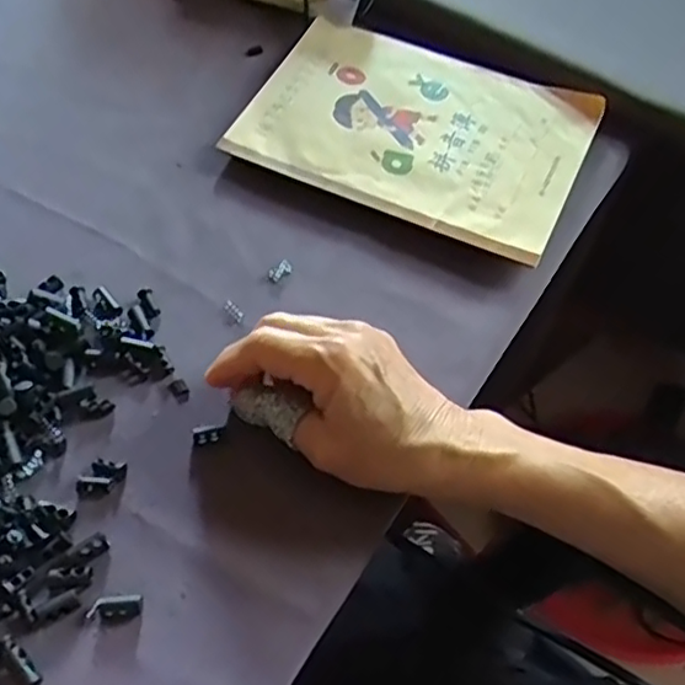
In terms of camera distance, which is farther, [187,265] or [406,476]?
[187,265]

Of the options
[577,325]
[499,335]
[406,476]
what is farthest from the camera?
[577,325]

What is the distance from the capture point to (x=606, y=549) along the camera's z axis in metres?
0.332

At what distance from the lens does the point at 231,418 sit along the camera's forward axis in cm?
37.3

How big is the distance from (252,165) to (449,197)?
4.86 inches

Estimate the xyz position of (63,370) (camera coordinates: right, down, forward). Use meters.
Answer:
(-0.145, 0.015, 0.377)

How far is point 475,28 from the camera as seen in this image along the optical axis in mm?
516

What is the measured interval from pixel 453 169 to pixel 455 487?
216 mm

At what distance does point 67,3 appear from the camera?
55.7 centimetres

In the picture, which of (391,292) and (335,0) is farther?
(335,0)

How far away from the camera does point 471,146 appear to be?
46.4cm

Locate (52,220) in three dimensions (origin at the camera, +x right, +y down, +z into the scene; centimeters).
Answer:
(-17.4, -7.3, 43.9)

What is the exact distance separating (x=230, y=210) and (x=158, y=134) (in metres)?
0.084

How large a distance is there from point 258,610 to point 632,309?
1.508 ft

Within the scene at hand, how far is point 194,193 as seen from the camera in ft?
1.491

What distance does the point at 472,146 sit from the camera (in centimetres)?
46.3

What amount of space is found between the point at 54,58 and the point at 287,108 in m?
0.182

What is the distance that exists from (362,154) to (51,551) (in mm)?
289

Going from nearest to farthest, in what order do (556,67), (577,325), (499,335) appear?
(499,335) → (556,67) → (577,325)

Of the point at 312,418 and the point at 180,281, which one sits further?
the point at 180,281

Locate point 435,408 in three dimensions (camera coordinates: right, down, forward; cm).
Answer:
(4.3, 3.1, 33.5)

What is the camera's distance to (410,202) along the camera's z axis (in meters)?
0.438

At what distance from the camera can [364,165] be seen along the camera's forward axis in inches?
17.88
